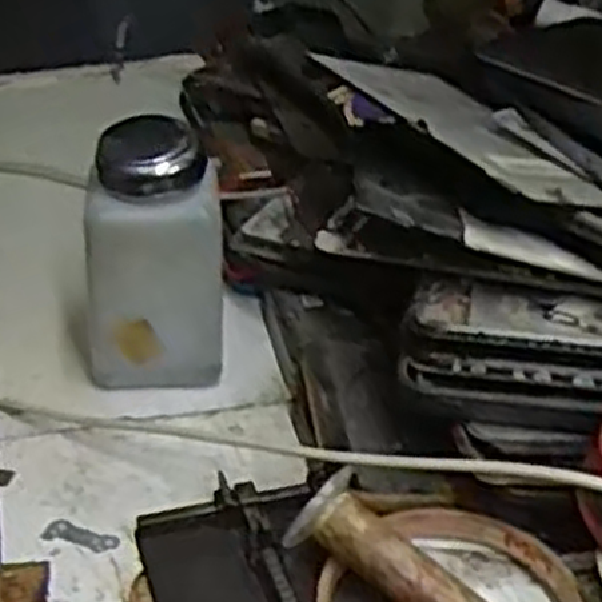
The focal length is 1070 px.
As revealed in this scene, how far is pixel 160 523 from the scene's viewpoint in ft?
1.195

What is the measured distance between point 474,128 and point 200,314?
0.407 ft

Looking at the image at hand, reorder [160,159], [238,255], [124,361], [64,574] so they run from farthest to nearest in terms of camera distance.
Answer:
1. [238,255]
2. [124,361]
3. [160,159]
4. [64,574]

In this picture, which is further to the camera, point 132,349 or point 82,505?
point 132,349

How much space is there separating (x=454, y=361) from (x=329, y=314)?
0.313 ft

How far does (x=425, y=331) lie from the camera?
1.185 feet

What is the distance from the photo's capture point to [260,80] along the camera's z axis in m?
0.565

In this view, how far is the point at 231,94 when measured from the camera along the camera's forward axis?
59.6 cm

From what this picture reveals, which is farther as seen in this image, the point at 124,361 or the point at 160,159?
the point at 124,361

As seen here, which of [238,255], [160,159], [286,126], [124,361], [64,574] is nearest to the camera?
[64,574]

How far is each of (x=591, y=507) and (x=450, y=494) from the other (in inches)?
2.04

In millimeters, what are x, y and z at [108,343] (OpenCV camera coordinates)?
(-77, 17, 424)

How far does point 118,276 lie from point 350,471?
0.121 m

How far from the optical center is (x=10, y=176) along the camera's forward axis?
1.983ft

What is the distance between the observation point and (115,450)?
40.4cm

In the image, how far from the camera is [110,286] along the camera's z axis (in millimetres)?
404

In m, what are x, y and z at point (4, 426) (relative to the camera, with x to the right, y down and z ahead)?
(-0.119, 0.050, 0.418)

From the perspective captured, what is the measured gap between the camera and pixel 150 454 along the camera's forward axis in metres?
0.402

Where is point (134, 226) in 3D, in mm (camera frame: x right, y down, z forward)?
(-61, -27, 389)

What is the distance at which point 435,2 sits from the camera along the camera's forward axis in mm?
647

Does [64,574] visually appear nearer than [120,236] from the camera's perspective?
Yes

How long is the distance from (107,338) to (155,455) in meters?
0.053
